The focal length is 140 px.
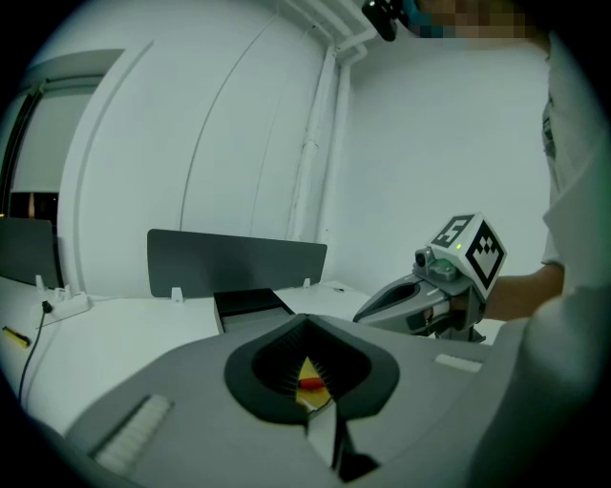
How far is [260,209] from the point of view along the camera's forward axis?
2.210 ft

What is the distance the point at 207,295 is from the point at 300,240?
19.27 inches

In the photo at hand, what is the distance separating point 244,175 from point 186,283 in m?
0.506

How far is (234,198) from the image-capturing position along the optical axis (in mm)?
587

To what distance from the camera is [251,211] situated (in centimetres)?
64.9

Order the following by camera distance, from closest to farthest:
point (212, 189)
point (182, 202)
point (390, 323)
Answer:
1. point (390, 323)
2. point (182, 202)
3. point (212, 189)

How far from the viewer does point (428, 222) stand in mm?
626

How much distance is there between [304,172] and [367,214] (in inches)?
18.42

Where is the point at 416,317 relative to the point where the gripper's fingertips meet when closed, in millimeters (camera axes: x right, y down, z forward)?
(104, 23, 5)

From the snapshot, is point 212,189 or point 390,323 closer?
point 390,323

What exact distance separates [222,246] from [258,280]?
0.699 feet

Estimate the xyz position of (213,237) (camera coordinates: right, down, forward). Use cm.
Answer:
(-31.9, -1.8, 44.7)

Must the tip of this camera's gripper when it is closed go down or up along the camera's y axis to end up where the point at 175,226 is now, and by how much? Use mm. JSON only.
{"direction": "up", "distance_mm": 119}

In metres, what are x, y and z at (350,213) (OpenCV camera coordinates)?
(0.304, -0.198, 0.941)

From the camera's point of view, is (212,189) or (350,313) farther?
(350,313)

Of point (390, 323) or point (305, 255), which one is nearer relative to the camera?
point (390, 323)

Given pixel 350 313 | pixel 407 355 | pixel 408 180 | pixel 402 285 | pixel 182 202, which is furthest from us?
pixel 408 180

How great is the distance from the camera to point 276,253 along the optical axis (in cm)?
62.4

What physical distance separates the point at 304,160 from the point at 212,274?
69.3cm

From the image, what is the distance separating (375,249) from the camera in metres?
0.818

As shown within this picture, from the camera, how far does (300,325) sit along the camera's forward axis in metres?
0.096

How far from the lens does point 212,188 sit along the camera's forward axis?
0.518m

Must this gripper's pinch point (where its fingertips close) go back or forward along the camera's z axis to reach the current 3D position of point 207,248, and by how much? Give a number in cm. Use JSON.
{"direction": "forward", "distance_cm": 33.1}

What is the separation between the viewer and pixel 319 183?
87.4cm

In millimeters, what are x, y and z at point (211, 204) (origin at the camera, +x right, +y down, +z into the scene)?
(-394, -162, 529)

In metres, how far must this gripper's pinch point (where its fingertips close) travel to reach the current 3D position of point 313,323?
0.016

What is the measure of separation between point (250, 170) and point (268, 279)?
51.5 cm
